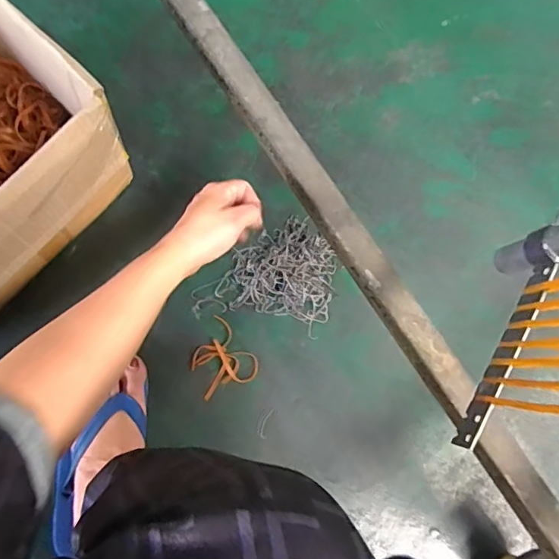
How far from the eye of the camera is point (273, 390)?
2.076 feet

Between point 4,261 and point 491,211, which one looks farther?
point 491,211

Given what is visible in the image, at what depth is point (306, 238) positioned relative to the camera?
0.669 meters

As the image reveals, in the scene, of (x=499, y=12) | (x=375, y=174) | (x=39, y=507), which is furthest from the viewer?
(x=499, y=12)

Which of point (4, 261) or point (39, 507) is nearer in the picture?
point (39, 507)

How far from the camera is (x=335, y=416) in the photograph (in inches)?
25.21

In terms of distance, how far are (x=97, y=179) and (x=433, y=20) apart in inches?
21.62

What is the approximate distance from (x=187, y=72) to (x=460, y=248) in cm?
44.4

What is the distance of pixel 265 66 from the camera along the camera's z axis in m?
0.716

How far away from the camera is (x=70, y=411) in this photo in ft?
1.160

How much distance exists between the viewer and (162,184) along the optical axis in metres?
0.659

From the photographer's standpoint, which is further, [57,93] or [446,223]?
[446,223]

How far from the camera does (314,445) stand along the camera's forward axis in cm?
62.6

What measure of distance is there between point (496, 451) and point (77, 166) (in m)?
0.484

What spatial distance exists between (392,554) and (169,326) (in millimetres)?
388

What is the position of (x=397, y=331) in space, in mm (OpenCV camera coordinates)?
(108, 52, 505)

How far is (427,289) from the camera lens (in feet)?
2.315

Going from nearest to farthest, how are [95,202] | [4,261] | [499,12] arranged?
[4,261] < [95,202] < [499,12]

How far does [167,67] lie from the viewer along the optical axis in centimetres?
69.6

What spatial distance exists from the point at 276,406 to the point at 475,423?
299 millimetres

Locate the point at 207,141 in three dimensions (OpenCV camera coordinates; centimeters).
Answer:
(-10.4, -18.8, 68.8)

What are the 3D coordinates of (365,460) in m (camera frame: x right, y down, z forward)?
(0.101, 0.227, 0.642)
